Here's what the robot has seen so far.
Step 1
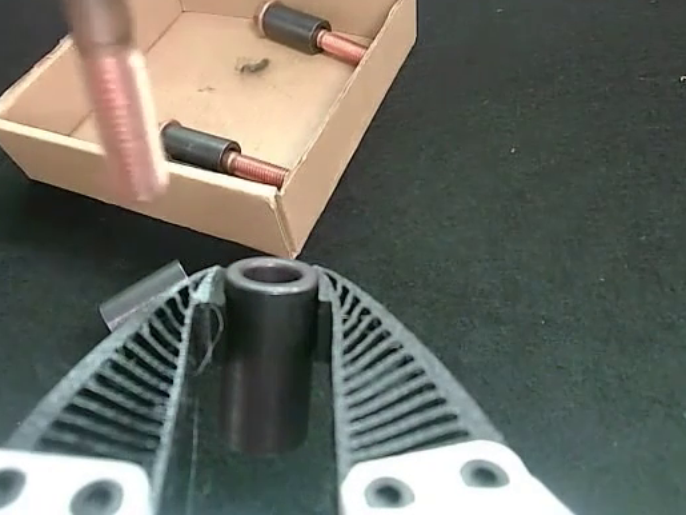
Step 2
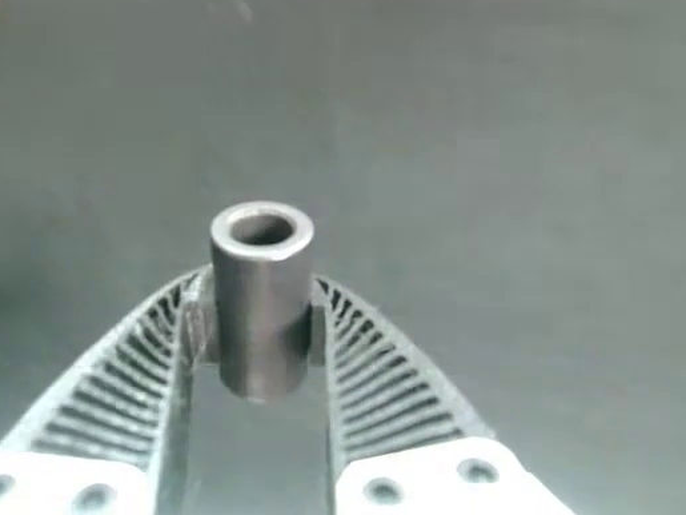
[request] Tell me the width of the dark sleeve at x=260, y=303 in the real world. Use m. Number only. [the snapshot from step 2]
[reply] 0.019
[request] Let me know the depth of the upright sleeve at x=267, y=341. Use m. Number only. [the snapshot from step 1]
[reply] 0.119
